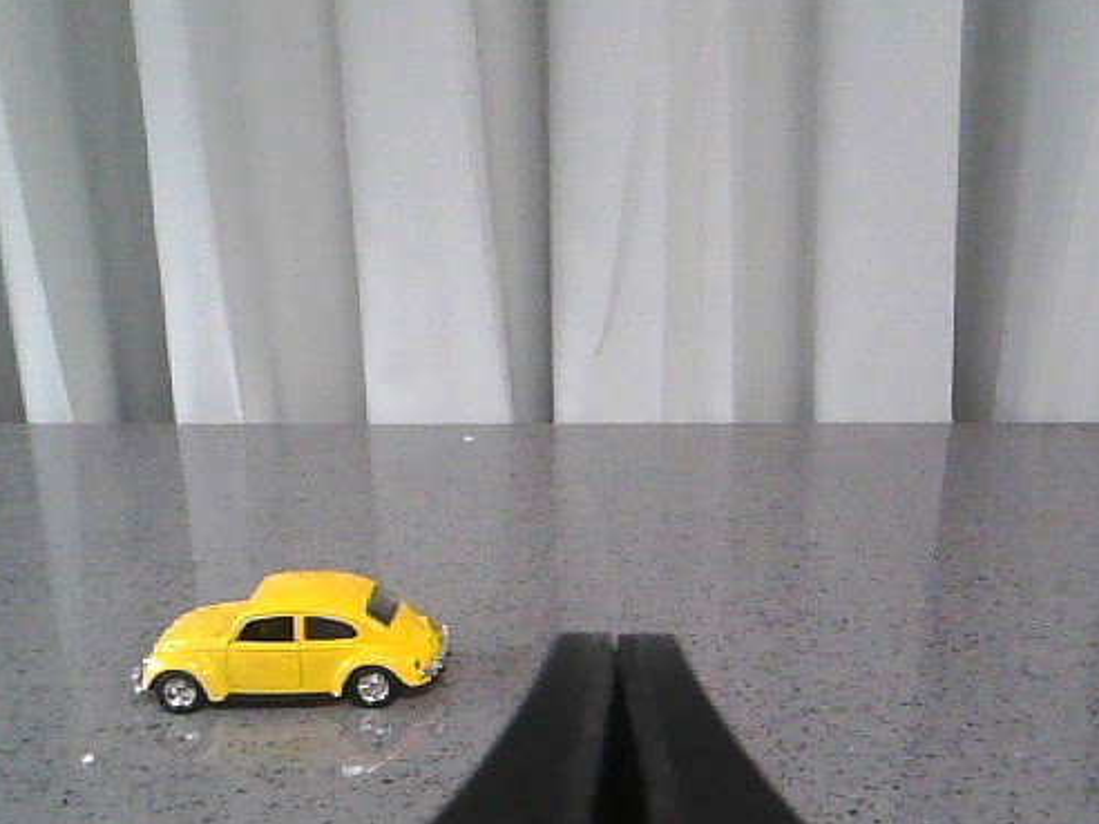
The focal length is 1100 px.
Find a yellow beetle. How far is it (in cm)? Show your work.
Location: (316, 630)
Endpoints: (156, 643), (448, 636)
Apparent span = sqrt((448 - 156)^2 + (643 - 636)^2) = 292 px
Actual span: about 10.5 cm
Distance from the camera = focal length * actual span / apparent span = 1100 * 10.5 / 292 = 39.6 cm
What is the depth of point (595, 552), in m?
0.54
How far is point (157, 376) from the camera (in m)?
0.79
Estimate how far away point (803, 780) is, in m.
0.36
